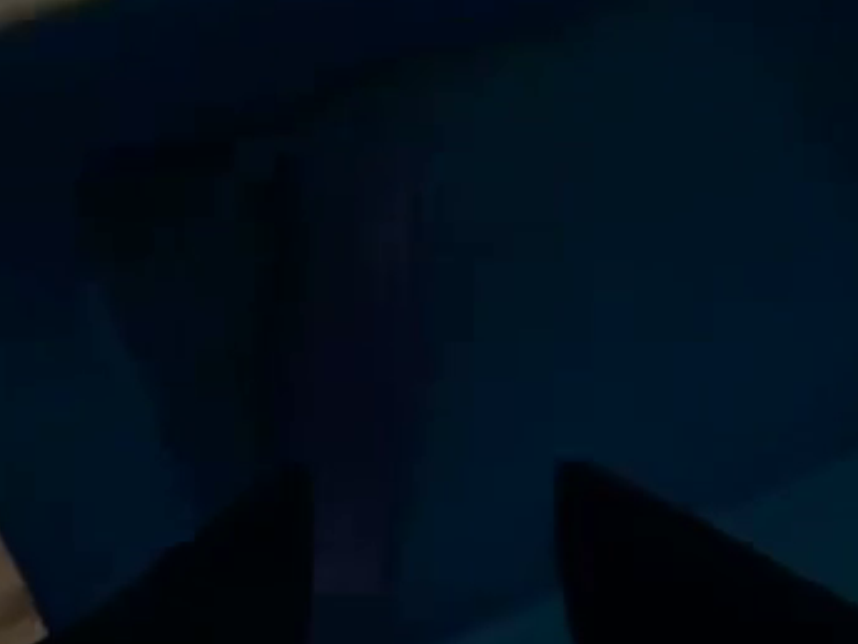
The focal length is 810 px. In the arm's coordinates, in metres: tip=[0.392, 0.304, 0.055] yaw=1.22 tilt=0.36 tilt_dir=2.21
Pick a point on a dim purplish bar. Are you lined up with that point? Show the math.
Dim purplish bar: at (360, 443)
Spot straight below the gripper: (363, 447)
Error right in the picture ≈ 0.000 m
Error up in the picture ≈ 0.001 m
Picture right, in the arm's axes = (cos(yaw), sin(yaw)) = (cos(1.22), sin(1.22)) = (0.344, 0.939)
Picture up, in the arm's axes = (-sin(yaw), cos(yaw)) = (-0.939, 0.344)
Move = error right * picture right + error up * picture up = 0.000 * (0.344, 0.939) + 0.001 * (-0.939, 0.344) = (-0.001, 0.000) m
New position = tip + move = (0.392, 0.304) + (-0.001, 0.000) = (0.391, 0.304) m
Length of the move = sqrt((-0.001)^2 + 0.000^2) = 0.001 m
Lined up (within 0.02 m)? 0.001 < 0.02, so yes
